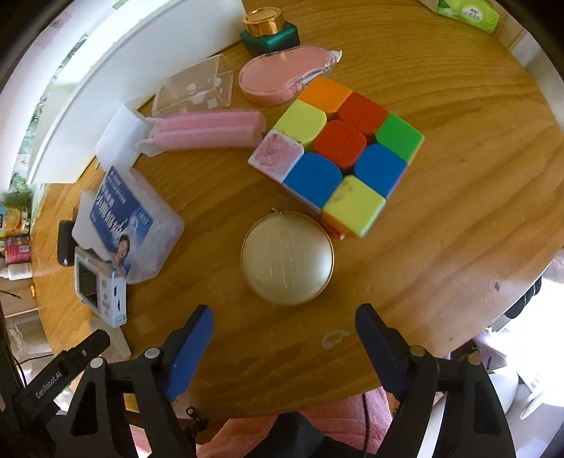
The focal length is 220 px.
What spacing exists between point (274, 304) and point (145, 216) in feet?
0.342

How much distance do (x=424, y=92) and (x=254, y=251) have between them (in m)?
0.179

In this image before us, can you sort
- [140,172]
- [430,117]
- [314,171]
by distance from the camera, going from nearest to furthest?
[314,171] < [430,117] < [140,172]

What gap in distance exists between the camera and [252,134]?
11.6cm

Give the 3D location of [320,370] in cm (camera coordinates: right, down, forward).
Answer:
(2.5, 8.8, 13.8)

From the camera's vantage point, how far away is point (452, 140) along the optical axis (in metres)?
0.111

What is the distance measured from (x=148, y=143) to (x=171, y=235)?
78 mm

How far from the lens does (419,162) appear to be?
0.119 meters

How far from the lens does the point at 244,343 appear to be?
14.8 centimetres

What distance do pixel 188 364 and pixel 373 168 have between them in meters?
0.108

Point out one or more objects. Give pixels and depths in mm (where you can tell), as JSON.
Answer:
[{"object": "pink oval case", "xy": [279, 76], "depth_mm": 116}, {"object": "colourful puzzle cube", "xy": [338, 152], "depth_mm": 76}, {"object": "gold cap", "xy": [270, 32]}, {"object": "green tissue pack", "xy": [466, 11]}, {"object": "round gold compact", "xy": [287, 256], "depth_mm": 118}, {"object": "clear plastic holder", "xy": [198, 87]}]

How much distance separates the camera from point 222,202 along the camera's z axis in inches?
5.68

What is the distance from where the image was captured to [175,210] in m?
0.152

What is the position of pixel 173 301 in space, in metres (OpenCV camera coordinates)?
(-0.091, 0.042, 0.157)

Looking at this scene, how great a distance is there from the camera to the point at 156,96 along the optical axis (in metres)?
0.123

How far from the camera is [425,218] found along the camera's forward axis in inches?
4.75

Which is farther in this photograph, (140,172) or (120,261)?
(140,172)

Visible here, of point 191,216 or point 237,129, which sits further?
point 191,216
